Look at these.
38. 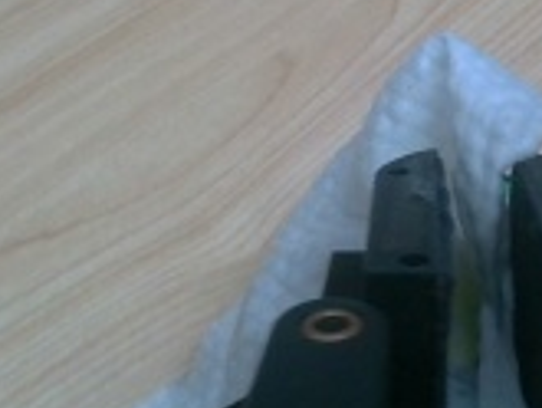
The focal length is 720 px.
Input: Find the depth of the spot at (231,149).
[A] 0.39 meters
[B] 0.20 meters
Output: B
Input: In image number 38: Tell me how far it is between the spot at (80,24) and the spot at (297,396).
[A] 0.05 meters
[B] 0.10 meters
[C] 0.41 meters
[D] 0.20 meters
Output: D
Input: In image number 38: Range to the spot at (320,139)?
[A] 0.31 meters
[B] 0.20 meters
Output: B
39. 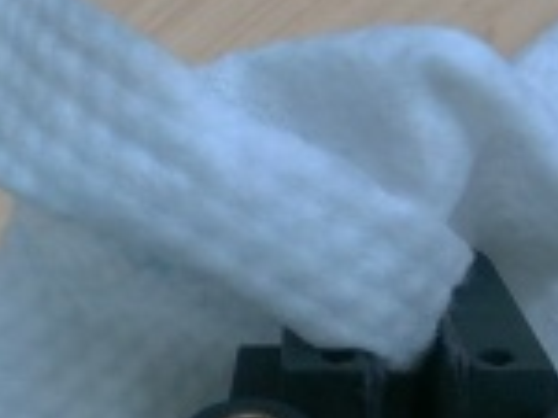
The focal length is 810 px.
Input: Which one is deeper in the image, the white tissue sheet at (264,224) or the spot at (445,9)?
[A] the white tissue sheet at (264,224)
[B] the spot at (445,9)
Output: B
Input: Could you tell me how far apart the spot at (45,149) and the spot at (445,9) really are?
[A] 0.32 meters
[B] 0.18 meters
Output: B
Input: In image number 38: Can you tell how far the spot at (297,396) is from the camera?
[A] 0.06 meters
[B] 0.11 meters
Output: A
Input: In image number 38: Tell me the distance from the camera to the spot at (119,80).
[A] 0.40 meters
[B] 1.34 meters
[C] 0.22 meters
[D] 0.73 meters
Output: C
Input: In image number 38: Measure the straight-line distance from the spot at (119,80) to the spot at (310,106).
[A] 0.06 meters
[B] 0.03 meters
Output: A
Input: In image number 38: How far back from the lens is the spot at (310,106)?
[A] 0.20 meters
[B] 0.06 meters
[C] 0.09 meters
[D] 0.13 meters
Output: A
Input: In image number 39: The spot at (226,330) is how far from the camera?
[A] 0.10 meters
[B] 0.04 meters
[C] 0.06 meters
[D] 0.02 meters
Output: A
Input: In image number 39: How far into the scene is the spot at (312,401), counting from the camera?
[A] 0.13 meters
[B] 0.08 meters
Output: B
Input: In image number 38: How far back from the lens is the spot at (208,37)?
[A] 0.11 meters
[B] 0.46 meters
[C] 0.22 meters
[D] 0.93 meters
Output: C
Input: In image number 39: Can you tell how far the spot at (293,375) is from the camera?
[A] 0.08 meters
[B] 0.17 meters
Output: A
